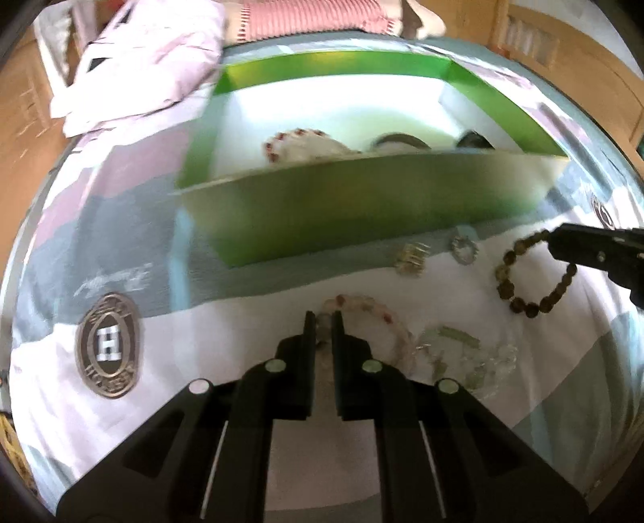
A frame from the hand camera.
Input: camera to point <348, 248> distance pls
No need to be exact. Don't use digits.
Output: one hundred fifty-five millimetres
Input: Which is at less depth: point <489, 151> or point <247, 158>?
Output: point <489, 151>
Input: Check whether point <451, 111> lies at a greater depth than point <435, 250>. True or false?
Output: true
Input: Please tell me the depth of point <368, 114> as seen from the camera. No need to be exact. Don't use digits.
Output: two hundred thirty-eight millimetres
